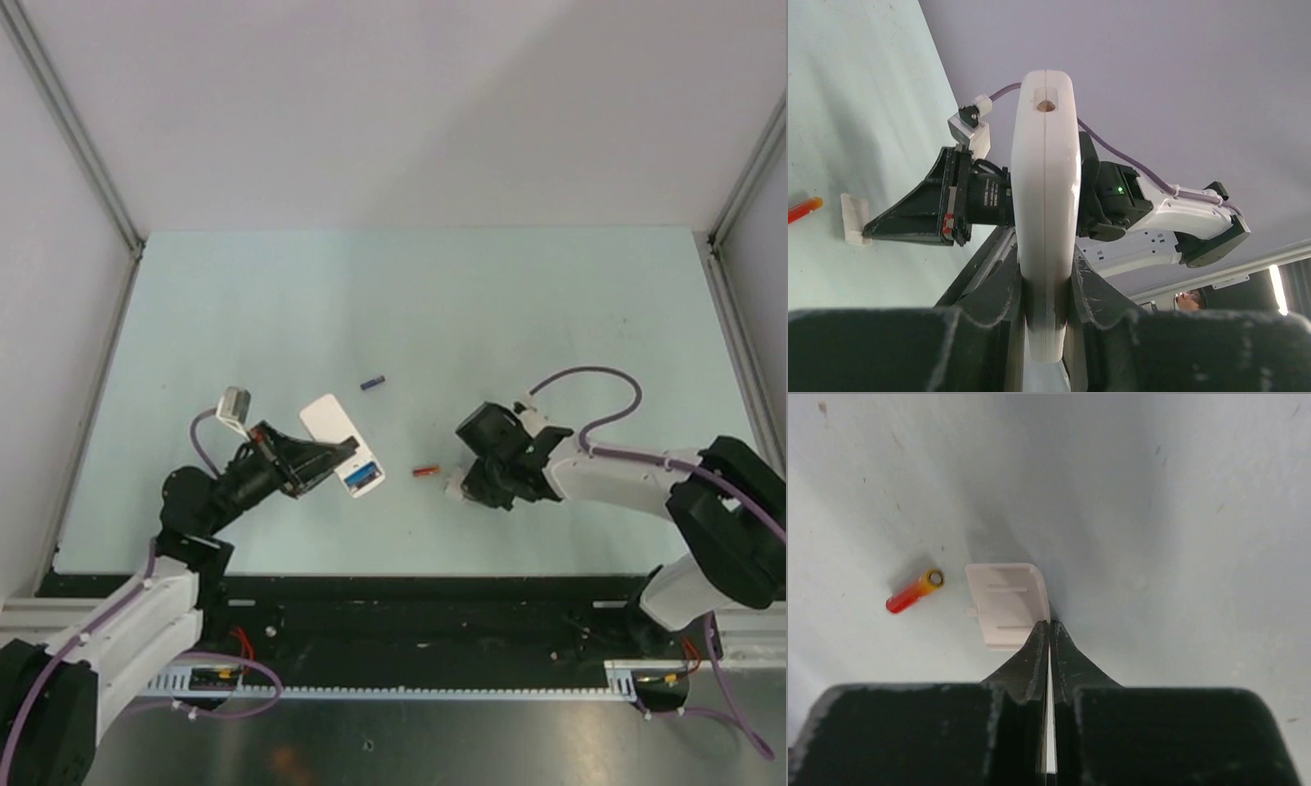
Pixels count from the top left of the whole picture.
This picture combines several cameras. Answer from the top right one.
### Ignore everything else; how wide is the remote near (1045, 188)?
0.017 m

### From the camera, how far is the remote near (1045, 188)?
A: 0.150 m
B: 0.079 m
B

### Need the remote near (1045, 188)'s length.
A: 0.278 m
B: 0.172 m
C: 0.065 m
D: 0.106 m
D

